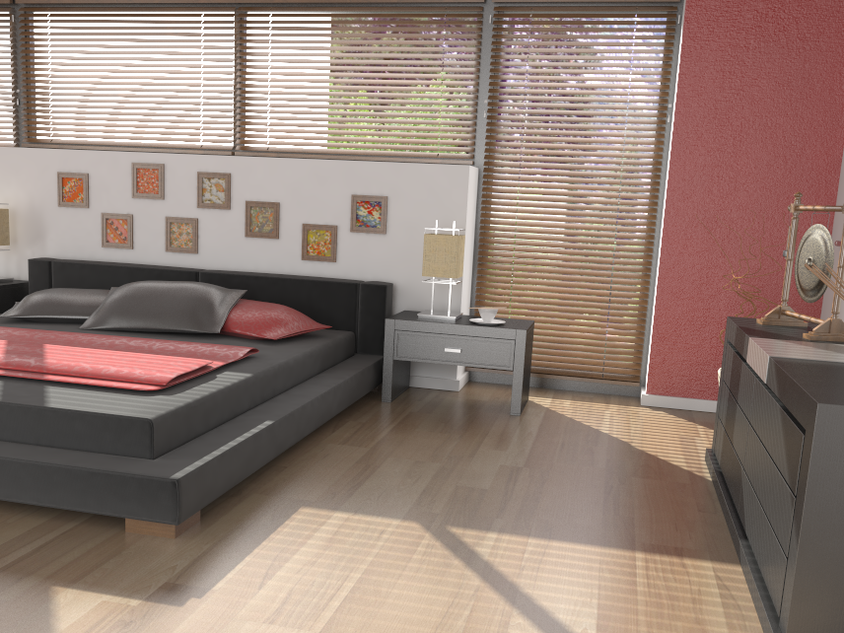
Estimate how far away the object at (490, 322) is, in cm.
435.4
